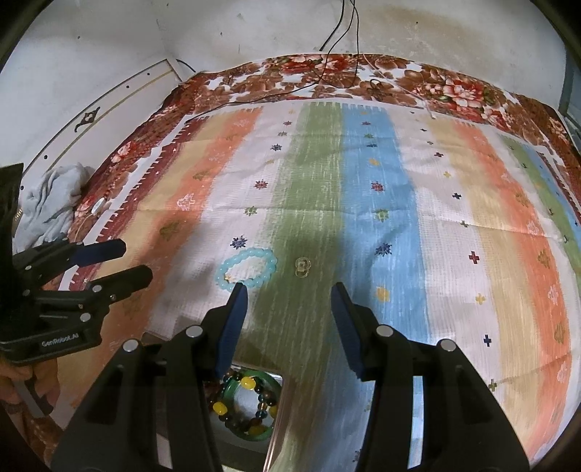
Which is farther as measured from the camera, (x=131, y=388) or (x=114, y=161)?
(x=114, y=161)

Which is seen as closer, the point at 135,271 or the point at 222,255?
the point at 135,271

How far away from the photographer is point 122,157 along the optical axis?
55.7 cm

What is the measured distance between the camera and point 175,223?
34.1 cm

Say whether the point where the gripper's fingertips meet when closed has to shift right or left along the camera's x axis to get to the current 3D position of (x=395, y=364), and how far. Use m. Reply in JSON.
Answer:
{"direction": "right", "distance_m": 0.033}

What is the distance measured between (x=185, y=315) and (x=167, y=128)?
67.1cm

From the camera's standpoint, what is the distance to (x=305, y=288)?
25.1 centimetres

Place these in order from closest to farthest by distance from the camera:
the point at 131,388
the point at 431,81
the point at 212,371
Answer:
the point at 131,388 < the point at 212,371 < the point at 431,81

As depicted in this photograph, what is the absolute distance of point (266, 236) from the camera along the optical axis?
0.987 feet

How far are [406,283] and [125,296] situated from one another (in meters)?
0.274

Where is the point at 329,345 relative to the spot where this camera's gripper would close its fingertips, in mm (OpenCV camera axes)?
(39, 77, 77)

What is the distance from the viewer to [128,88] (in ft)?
2.117

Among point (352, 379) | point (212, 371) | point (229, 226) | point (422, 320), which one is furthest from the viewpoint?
point (229, 226)

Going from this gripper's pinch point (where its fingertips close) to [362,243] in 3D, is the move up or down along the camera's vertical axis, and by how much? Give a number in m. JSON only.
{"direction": "up", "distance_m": 0.026}

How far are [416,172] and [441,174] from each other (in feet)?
0.169

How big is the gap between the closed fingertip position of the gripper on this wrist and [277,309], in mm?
121

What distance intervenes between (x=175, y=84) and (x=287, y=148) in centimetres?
97.5

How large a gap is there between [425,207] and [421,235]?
5.3cm

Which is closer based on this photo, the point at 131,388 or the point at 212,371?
the point at 131,388

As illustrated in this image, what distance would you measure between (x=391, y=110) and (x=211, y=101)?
0.627 meters

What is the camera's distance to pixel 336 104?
0.531m

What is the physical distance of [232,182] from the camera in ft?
1.250

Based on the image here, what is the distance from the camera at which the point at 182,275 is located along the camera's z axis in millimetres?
277

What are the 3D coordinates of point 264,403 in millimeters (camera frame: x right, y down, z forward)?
(-26, 165, 172)

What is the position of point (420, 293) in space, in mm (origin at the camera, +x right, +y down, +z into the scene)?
(150, 68, 222)

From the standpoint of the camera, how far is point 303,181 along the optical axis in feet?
1.179

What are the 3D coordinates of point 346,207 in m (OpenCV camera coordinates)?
(0.079, -0.039, 0.313)
